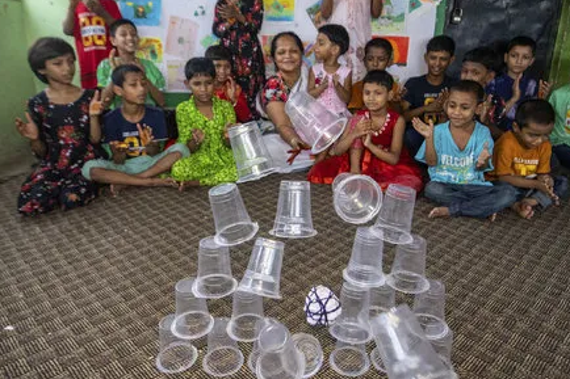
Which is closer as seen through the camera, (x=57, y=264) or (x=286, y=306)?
(x=286, y=306)

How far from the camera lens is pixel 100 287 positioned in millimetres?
2055

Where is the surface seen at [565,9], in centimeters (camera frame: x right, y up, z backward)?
(238, 153, -372)

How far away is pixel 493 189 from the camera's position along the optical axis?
275 cm

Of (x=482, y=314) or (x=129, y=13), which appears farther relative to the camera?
(x=129, y=13)

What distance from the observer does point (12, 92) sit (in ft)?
12.8

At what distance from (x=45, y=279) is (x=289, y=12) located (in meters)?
2.88

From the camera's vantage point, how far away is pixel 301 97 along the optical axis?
284cm

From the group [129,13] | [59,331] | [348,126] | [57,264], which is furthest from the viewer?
[129,13]

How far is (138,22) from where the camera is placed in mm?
3995

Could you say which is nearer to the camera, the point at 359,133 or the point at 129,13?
the point at 359,133

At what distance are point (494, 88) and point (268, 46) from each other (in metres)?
1.94

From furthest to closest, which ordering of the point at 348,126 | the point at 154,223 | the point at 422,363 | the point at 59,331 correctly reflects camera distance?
the point at 348,126, the point at 154,223, the point at 59,331, the point at 422,363

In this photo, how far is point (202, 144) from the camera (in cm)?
325

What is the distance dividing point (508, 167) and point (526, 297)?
1.15 metres

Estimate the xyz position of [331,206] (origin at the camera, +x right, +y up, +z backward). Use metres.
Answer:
(0.31, -0.11, -2.89)

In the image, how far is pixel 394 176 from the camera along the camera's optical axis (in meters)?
3.08

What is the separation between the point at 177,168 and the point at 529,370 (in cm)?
244

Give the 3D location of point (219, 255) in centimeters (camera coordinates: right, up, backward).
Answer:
(-28, -28, -189)

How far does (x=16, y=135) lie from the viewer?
3.94 m

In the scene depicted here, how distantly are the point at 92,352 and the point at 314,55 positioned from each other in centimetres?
311

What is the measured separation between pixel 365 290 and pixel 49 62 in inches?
96.4

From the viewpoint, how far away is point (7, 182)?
11.1ft
